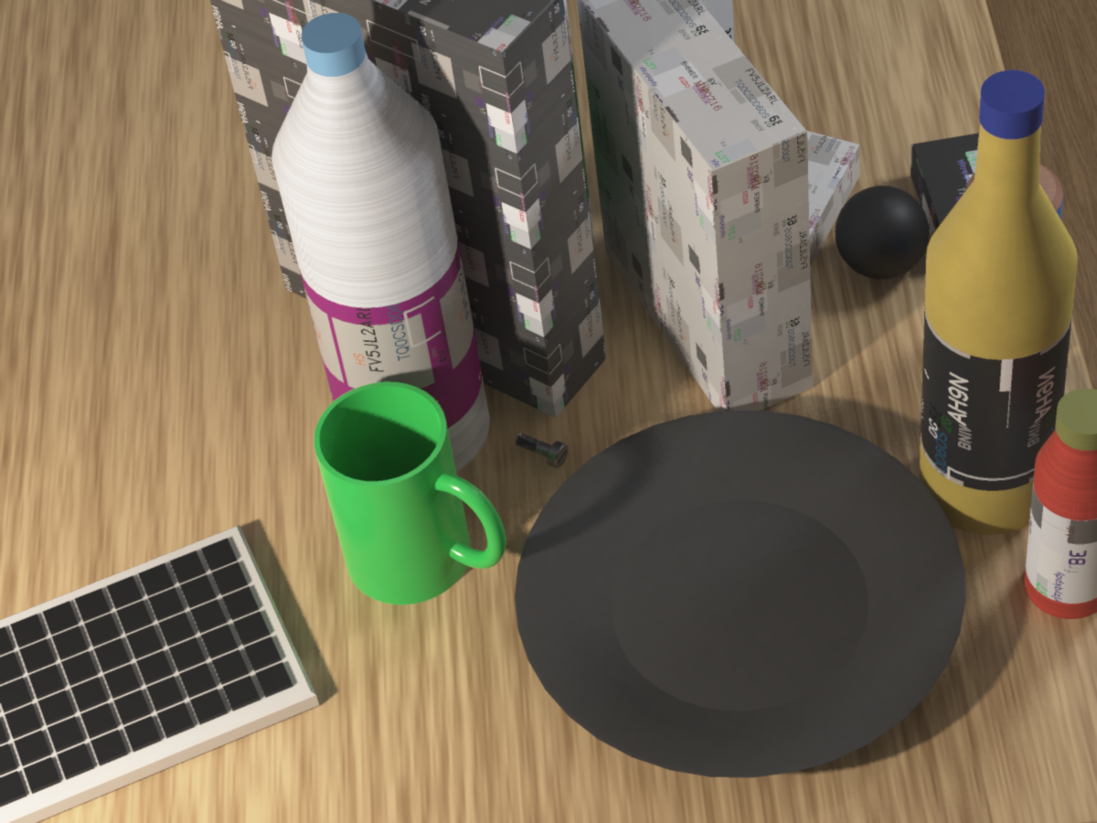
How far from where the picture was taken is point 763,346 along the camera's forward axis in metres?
1.406

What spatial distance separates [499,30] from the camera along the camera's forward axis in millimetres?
1249

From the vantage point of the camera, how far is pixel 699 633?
4.422 feet

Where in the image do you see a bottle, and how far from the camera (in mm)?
[378,233], 1278 mm

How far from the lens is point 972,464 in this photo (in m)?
1.332

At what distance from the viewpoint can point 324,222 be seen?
127.4cm

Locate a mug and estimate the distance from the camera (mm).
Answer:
(407, 513), 1322 mm

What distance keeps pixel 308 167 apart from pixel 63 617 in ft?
1.008

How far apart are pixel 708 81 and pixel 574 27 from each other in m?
0.369

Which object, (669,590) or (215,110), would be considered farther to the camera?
(215,110)

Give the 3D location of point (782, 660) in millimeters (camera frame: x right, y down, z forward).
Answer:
(126, 135, 1331)

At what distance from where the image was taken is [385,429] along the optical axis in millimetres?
1373

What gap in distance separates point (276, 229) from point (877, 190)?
36.4 centimetres

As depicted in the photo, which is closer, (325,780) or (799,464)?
(325,780)

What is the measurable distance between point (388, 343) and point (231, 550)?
15.9 cm

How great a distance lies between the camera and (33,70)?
5.589 feet

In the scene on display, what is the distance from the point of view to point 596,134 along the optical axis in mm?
1455

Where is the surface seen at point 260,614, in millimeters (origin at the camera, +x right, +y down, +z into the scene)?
(-160, 112, 1369)

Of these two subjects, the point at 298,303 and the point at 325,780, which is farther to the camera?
the point at 298,303
